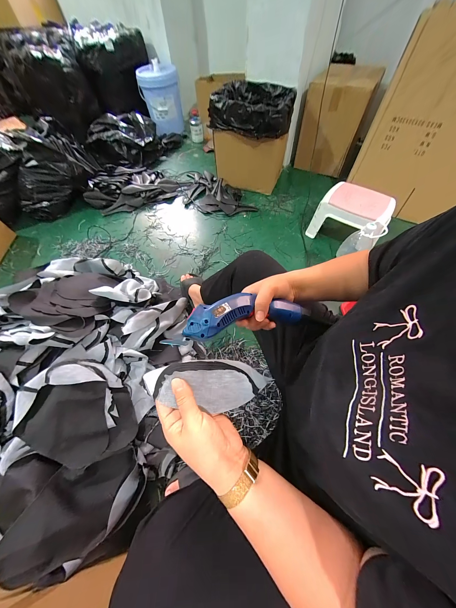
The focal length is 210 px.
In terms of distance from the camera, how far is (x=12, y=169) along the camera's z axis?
1080 mm

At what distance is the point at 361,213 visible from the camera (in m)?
0.93

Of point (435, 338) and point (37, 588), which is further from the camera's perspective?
point (37, 588)

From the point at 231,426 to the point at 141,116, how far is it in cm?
190.9

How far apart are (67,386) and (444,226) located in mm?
800

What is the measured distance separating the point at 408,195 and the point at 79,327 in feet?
5.18

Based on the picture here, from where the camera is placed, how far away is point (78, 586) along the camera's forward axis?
0.40m

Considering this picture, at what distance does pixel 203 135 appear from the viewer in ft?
5.19

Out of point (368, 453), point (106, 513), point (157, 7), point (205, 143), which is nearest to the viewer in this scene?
point (368, 453)

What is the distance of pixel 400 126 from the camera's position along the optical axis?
3.192 feet

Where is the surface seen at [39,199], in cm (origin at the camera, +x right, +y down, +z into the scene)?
(-105.8, -58.3, 117.0)

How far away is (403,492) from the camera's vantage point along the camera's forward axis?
0.516 ft

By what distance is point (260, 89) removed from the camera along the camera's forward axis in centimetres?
112.9

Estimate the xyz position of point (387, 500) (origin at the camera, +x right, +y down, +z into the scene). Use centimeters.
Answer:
(12.4, 15.4, 16.3)

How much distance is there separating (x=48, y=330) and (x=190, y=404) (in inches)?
23.46

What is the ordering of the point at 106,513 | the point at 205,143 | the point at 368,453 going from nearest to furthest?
the point at 368,453, the point at 106,513, the point at 205,143

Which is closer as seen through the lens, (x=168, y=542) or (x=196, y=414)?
(x=196, y=414)

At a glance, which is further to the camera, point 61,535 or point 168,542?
point 61,535

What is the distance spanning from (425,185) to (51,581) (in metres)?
1.87

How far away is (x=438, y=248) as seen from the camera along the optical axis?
0.714 ft

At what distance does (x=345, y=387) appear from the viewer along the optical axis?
24.2 cm

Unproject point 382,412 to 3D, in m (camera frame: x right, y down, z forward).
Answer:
(0.151, 0.107, 0.205)

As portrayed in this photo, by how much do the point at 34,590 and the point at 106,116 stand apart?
79.81 inches
